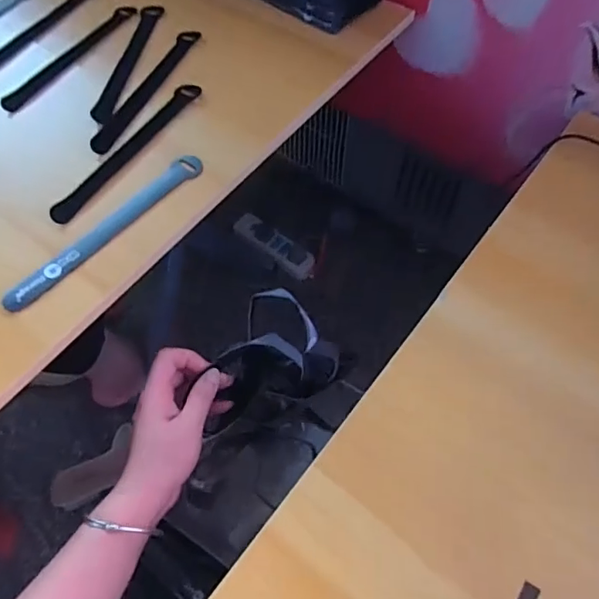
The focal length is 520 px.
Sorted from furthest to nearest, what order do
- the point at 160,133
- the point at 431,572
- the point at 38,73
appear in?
the point at 38,73
the point at 160,133
the point at 431,572

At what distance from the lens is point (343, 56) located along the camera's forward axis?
572 millimetres

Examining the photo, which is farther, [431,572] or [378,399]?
[378,399]

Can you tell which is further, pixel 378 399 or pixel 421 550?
pixel 378 399

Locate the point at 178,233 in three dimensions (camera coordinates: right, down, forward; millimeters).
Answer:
(-104, -57, 449)

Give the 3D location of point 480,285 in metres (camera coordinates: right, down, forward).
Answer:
(0.158, -0.012, 0.454)

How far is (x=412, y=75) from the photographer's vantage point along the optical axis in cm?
71.9

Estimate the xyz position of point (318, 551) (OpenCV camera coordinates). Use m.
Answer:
(0.012, 0.166, 0.342)

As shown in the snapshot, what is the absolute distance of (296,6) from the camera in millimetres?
640

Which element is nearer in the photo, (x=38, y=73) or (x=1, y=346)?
(x=1, y=346)

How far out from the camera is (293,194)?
119.5cm

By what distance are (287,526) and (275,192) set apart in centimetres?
94.2

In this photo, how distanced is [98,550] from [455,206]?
0.802 m

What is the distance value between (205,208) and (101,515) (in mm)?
258

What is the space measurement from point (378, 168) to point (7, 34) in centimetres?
62.4

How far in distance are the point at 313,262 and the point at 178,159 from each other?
0.598 m

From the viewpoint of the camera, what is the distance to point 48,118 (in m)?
0.521

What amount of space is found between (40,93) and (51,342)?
0.308m

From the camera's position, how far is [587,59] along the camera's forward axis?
22.56 inches

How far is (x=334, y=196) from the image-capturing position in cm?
116.7

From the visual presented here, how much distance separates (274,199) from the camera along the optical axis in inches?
47.26

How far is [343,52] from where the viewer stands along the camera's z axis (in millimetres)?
579

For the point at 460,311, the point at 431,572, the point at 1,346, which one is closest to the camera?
the point at 431,572
